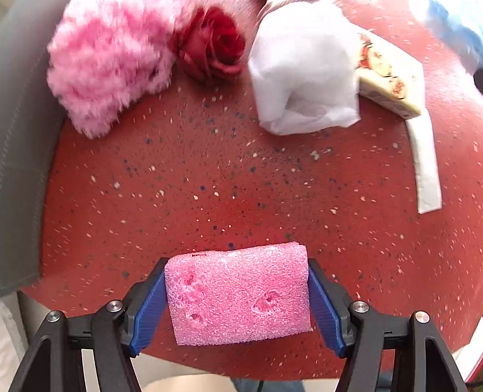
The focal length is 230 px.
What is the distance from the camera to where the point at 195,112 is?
0.125 meters

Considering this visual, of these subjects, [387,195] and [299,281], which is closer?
[299,281]

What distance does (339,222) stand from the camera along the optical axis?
0.417 ft

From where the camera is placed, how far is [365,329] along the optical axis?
0.060 meters

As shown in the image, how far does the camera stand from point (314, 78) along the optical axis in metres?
0.090

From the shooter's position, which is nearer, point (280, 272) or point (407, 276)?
point (280, 272)

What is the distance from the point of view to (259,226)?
0.414ft

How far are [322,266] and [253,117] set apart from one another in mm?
98

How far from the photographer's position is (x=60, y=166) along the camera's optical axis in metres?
0.123

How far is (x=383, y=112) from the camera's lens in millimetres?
129

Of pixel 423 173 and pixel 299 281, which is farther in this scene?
pixel 423 173

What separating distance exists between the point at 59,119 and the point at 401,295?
285mm

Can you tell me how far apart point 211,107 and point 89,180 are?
0.091 metres

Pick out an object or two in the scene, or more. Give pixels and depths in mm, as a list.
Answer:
- fluffy pink puff (115,54): 89 mm
- pink sponge (237,293): 99 mm
- cartoon bear (387,72): 125 mm
- red speckled table (236,187): 126 mm

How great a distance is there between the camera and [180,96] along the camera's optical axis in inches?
4.92

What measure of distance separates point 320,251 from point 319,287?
40mm

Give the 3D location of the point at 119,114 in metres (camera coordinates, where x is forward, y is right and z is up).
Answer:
(0.124, -0.078, 0.053)

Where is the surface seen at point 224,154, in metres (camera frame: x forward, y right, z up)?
(0.126, -0.010, 0.023)
